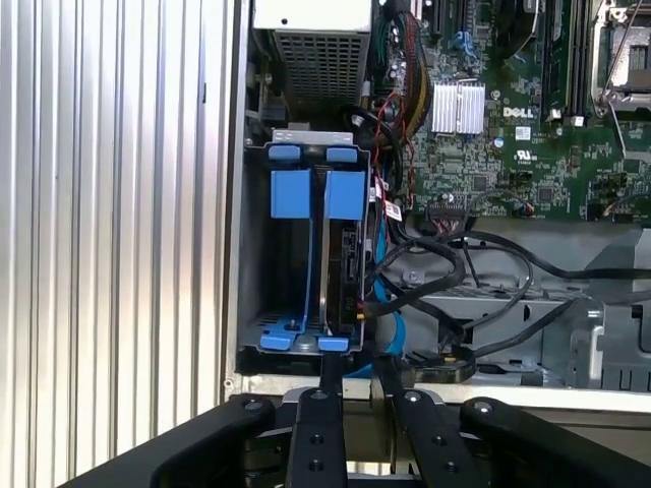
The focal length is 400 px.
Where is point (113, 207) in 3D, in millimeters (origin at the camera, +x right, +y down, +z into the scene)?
(-196, -39, 372)

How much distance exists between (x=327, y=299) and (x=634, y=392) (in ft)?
0.551

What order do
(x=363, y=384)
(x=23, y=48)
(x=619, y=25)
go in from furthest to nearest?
(x=23, y=48)
(x=619, y=25)
(x=363, y=384)

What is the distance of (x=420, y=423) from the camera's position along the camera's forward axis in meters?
0.096

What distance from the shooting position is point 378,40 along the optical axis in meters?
0.320

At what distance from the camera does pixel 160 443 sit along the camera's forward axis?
8.6cm

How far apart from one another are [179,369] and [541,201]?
0.361 metres

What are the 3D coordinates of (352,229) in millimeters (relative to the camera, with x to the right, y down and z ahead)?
(15, -11, 222)

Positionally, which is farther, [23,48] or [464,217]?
[23,48]

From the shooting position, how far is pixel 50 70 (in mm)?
371

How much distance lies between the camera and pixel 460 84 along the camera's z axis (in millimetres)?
345

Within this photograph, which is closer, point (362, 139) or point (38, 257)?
point (362, 139)

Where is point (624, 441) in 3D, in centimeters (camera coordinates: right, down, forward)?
(15.5, 10.0, 20.6)

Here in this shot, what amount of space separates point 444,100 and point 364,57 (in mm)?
135

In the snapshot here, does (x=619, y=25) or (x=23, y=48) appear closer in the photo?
(x=619, y=25)

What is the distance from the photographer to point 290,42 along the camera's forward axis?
0.726 feet

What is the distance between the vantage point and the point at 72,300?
1.225 ft

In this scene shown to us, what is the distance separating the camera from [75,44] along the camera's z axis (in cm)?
37.1

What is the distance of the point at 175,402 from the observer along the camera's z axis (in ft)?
1.224

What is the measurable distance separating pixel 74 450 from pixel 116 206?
23.1cm

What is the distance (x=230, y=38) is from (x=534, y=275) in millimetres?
354

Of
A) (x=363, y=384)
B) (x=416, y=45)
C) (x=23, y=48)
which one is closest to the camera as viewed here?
(x=363, y=384)

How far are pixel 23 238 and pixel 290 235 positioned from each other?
0.252 m
